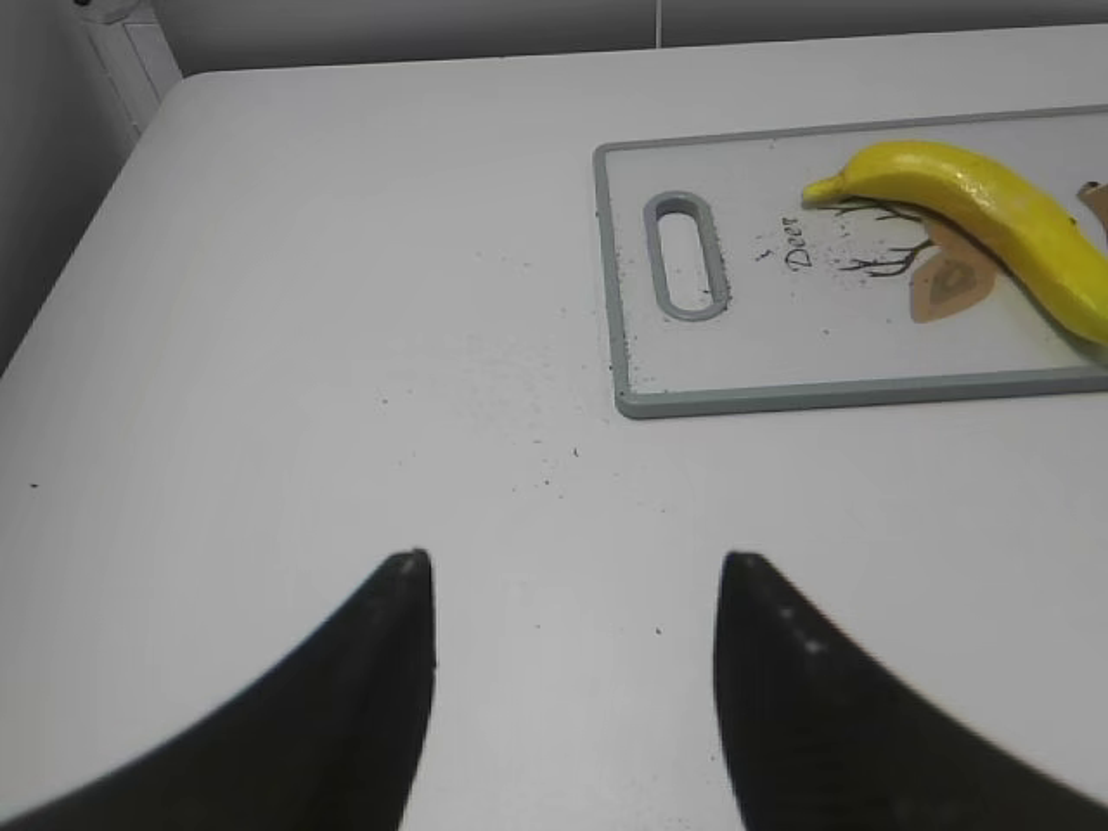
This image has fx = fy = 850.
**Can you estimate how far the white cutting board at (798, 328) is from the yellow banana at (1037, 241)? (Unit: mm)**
126 mm

